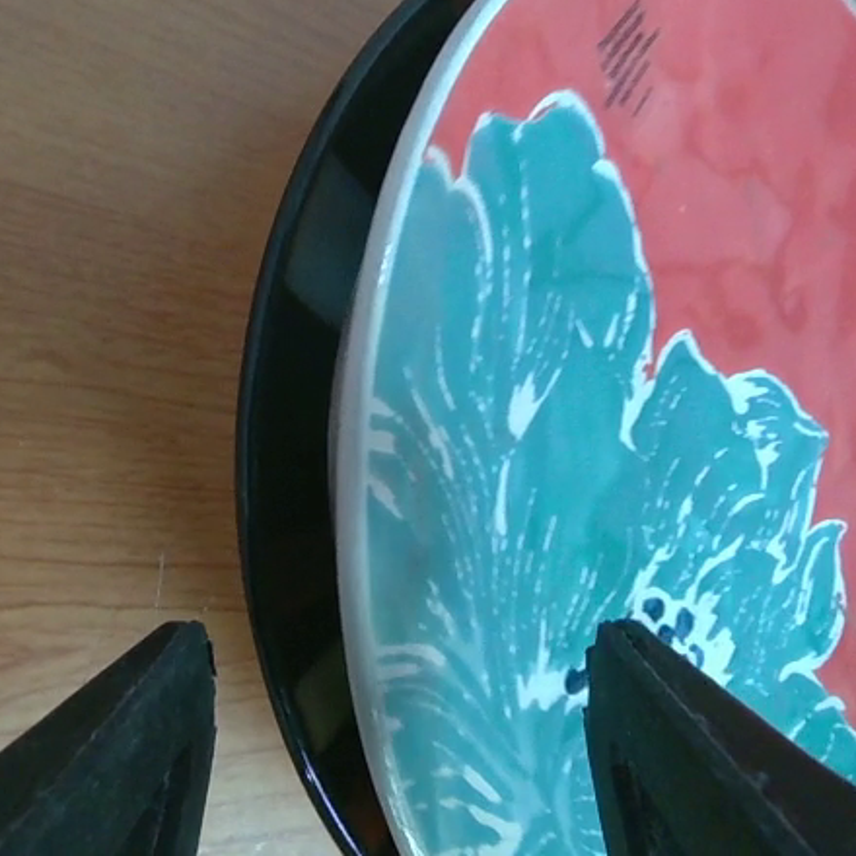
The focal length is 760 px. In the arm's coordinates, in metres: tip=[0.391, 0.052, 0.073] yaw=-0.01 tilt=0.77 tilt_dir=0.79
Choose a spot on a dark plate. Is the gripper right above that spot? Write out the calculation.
Dark plate: pixel (318, 242)
Spot straight below the gripper: (395, 668)
Error right in the picture ≈ -0.003 m
Error up in the picture ≈ 0.059 m
Picture right, in the arm's axes = (cos(yaw), sin(yaw)) = (cos(-0.01), sin(-0.01)) = (1.000, -0.010)
Picture up, in the arm's axes = (-sin(yaw), cos(yaw)) = (0.010, 1.000)
Move = error right × picture right + error up × picture up = -0.003 × (1.000, -0.010) + 0.059 × (0.010, 1.000) = (-0.002, 0.059) m
New position = tip + move = (0.391, 0.052) + (-0.002, 0.059) = (0.389, 0.111) m
Length of the move = √((-0.002)² + 0.059²) = 0.059 m
Lined up (within 0.02 m)? 0.059 ≥ 0.02, so no
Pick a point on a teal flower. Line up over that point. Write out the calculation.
Teal flower: pixel (563, 485)
Spot straight below the gripper: (395, 668)
Error right in the picture ≈ 0.045 m
Error up in the picture ≈ 0.022 m
Picture right, in the arm's axes = (cos(yaw), sin(yaw)) = (cos(-0.01), sin(-0.01)) = (1.000, -0.010)
Picture up, in the arm's axes = (-sin(yaw), cos(yaw)) = (0.010, 1.000)
Move = error right × picture right + error up × picture up = 0.045 × (1.000, -0.010) + 0.022 × (0.010, 1.000) = (0.045, 0.022) m
New position = tip + move = (0.391, 0.052) + (0.045, 0.022) = (0.436, 0.074) m
Length of the move = √(0.045² + 0.022²) = 0.050 m
Already lined up (within 0.02 m)? 0.050 ≥ 0.02, so no
